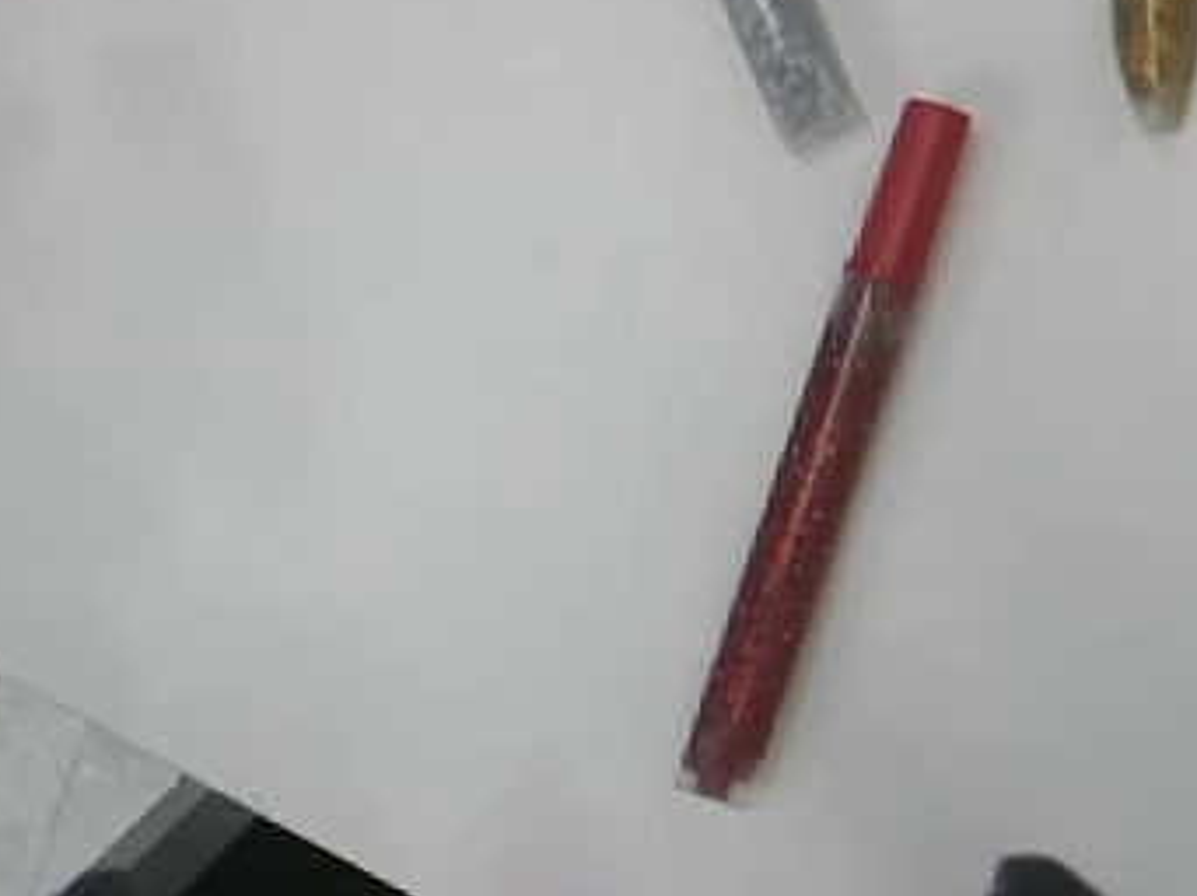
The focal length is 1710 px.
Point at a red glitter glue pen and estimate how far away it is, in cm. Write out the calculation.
Location: (813, 456)
Edge pixels: (712, 795), (942, 104)
Apparent span = sqrt((942 - 712)^2 + (795 - 104)^2) = 728 px
True span: about 12.9 cm
Depth = focal length * true span / apparent span = 1710 * 12.9 / 728 = 30.3 cm
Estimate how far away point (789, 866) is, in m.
0.321
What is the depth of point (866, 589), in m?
0.315
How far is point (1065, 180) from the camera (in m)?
0.303
